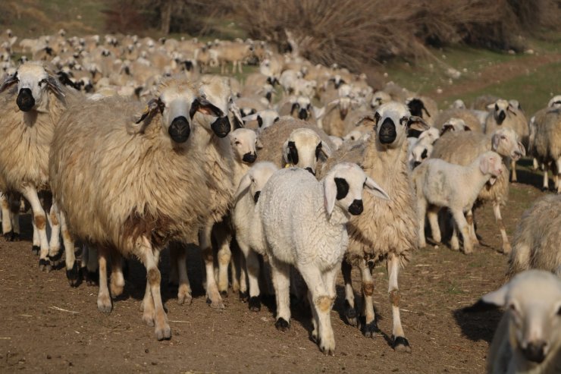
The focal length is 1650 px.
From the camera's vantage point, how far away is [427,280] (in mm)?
20625

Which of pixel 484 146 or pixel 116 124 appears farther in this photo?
pixel 484 146

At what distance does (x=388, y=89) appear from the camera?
4862 centimetres

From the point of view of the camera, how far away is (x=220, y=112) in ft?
49.8

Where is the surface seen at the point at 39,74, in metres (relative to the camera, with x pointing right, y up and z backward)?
(-2.73, 1.27, -18.64)

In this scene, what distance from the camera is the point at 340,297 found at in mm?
18703

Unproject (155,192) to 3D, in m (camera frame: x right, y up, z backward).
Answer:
(-1.09, -0.05, -14.37)

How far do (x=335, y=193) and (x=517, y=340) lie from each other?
17.2 ft

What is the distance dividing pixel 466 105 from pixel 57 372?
1986 inches

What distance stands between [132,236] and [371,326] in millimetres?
2490

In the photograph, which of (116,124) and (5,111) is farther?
(5,111)

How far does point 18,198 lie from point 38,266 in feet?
7.90

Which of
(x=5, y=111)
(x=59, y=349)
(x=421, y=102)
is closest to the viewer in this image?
(x=59, y=349)

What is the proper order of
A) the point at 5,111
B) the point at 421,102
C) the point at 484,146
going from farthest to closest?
the point at 421,102 > the point at 484,146 > the point at 5,111

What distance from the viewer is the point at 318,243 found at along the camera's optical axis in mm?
13383

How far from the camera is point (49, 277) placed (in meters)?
17.5

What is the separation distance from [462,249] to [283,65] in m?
50.5

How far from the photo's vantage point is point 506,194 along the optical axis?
2491cm

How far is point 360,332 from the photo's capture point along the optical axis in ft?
50.4

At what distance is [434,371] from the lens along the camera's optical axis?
1347 cm

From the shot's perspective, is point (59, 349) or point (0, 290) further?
point (0, 290)

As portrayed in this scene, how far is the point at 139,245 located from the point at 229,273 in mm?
5442

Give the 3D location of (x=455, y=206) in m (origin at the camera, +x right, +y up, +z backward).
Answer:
(2.50, -0.28, -23.56)
